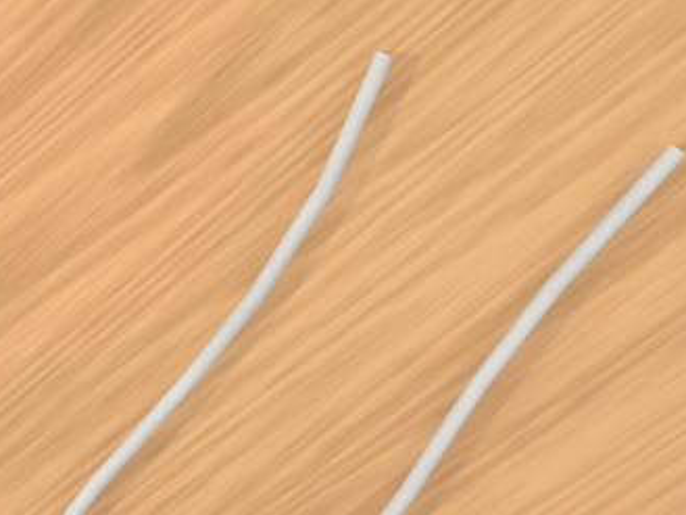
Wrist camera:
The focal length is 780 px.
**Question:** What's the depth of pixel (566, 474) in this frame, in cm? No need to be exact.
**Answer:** 25 centimeters.

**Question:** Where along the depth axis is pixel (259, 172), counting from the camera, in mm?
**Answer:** 240 millimeters.

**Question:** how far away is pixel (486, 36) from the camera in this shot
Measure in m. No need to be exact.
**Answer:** 0.24 meters.

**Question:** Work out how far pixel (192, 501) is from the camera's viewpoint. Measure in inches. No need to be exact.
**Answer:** 10 inches.

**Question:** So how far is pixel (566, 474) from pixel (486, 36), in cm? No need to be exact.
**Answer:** 14 centimeters.

